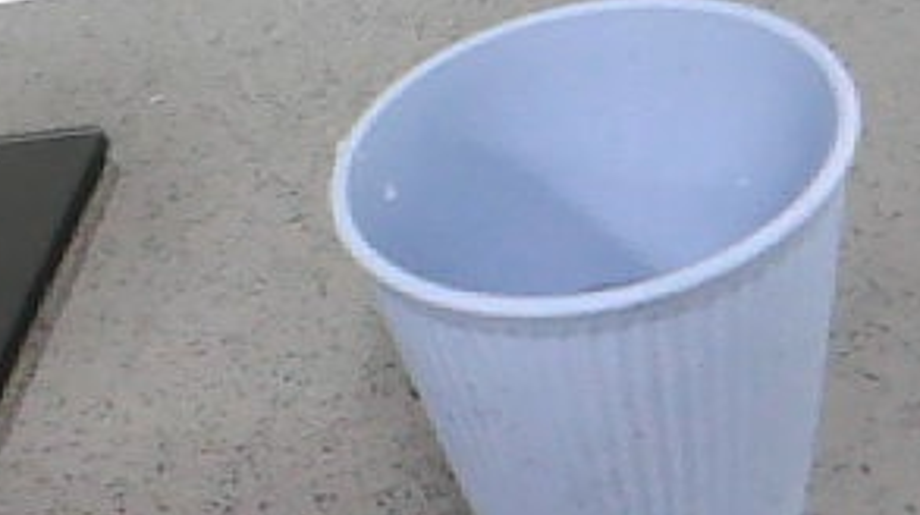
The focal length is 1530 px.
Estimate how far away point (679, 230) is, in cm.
28.6
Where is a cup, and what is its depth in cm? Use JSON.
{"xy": [620, 331], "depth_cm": 21.9}
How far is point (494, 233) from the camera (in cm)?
28.5
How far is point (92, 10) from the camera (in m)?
0.566
